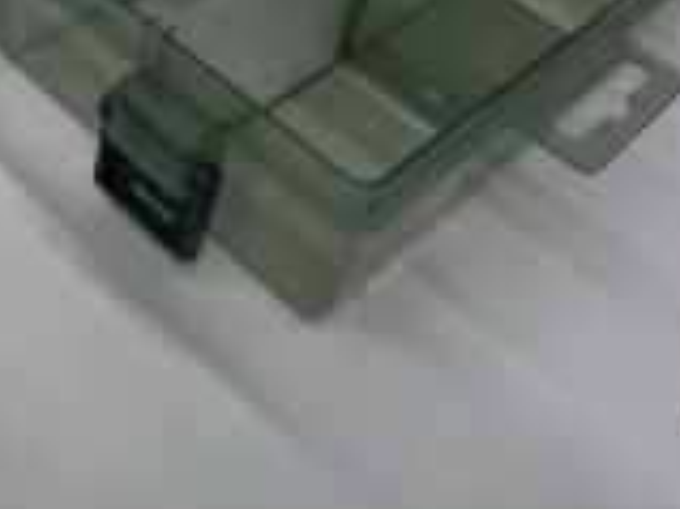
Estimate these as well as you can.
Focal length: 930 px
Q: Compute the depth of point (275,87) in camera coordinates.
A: about 0.209 m
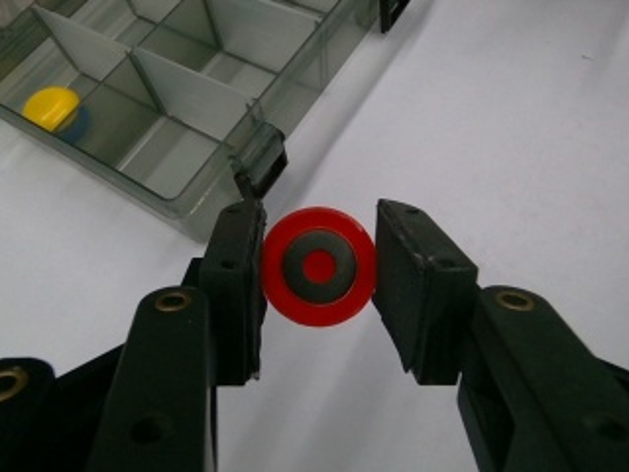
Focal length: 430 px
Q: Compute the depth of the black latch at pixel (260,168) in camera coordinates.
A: about 0.166 m
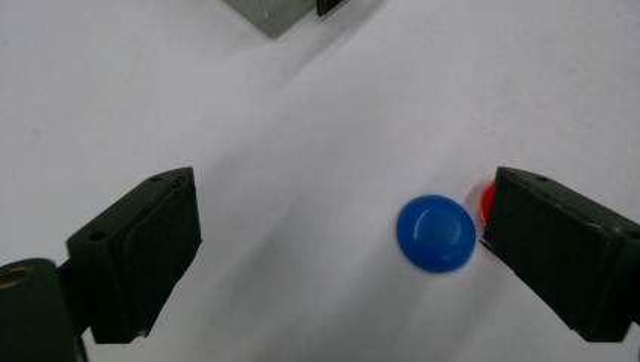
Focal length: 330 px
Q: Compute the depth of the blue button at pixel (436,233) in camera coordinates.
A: about 0.118 m
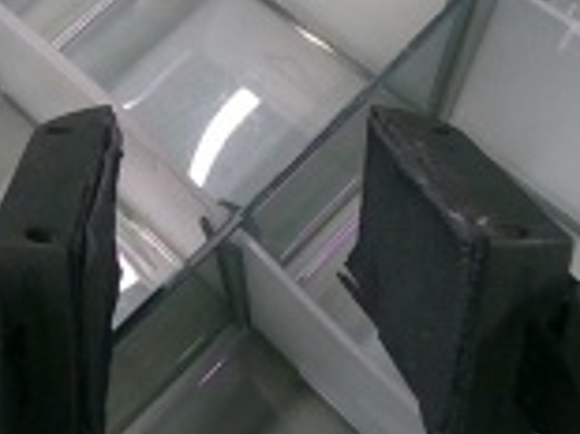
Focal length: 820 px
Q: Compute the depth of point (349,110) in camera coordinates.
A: about 0.104 m
